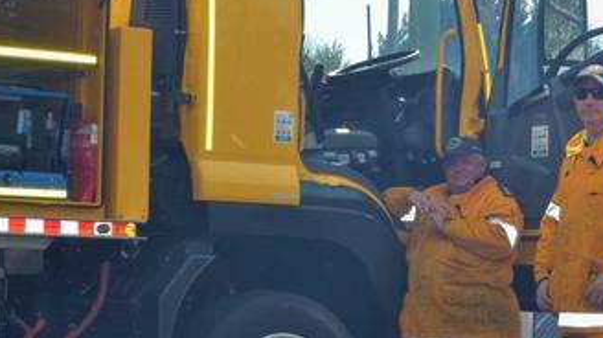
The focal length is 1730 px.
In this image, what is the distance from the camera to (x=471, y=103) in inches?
352

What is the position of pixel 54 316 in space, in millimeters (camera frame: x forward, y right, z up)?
(7827, -1117, -669)

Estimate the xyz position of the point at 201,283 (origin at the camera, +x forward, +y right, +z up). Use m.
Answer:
(7.98, -0.46, -0.53)

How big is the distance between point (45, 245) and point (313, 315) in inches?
52.6

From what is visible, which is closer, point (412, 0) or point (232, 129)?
point (232, 129)

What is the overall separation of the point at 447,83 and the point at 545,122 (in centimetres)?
54

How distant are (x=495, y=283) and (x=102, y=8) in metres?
2.29

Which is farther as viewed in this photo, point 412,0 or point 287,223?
point 412,0

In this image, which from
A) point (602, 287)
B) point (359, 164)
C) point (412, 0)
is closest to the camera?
point (602, 287)

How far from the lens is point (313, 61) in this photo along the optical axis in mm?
8573

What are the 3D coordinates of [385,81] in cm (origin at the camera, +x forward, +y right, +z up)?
(899, 44, 46)

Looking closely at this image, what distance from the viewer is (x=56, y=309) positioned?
783cm

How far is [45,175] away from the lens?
747cm

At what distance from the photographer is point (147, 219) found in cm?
772

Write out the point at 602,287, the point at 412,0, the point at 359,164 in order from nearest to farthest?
the point at 602,287 < the point at 359,164 < the point at 412,0

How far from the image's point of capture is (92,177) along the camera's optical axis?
756 centimetres

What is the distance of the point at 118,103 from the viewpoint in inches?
297

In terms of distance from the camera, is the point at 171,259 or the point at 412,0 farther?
the point at 412,0

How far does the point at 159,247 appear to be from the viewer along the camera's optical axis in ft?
26.1

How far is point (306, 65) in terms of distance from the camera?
8.39 m

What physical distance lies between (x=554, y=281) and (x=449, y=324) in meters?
0.87

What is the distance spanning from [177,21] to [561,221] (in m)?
1.99

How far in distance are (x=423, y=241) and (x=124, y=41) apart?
5.91 feet
